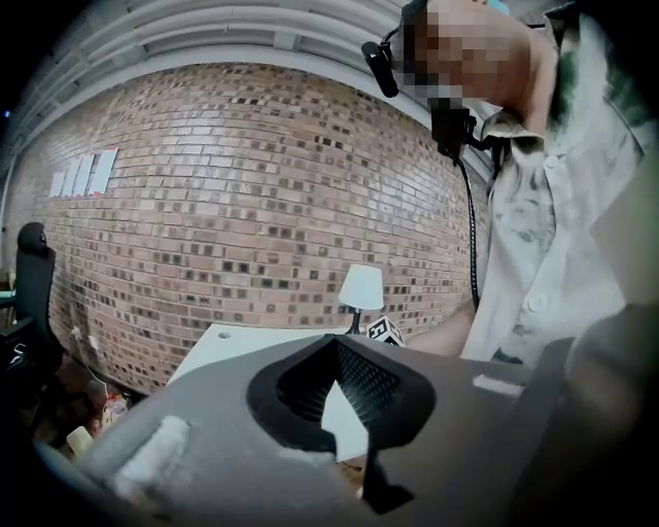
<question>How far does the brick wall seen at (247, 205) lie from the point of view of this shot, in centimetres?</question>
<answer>63.8</answer>
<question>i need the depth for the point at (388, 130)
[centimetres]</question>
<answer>85.3</answer>
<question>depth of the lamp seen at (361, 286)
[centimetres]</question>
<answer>66.9</answer>
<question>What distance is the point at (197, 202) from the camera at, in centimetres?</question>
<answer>56.0</answer>
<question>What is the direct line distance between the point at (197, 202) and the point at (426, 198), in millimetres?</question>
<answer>1393</answer>
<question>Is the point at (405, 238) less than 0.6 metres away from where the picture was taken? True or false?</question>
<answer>false</answer>
